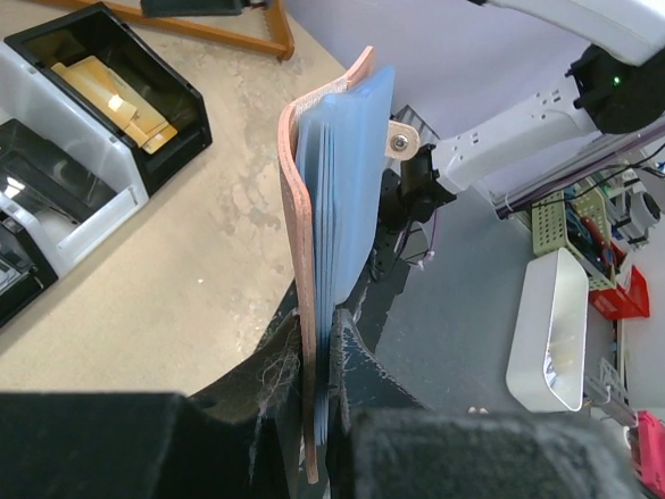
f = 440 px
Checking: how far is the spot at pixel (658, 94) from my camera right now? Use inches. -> 17.0 inches
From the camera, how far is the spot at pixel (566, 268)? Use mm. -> 883 millimetres
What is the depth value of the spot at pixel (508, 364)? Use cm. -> 77.4 centimetres
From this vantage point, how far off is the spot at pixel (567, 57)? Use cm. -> 72.4 centimetres
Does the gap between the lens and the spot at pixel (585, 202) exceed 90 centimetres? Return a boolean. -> true
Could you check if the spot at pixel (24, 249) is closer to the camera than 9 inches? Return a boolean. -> false
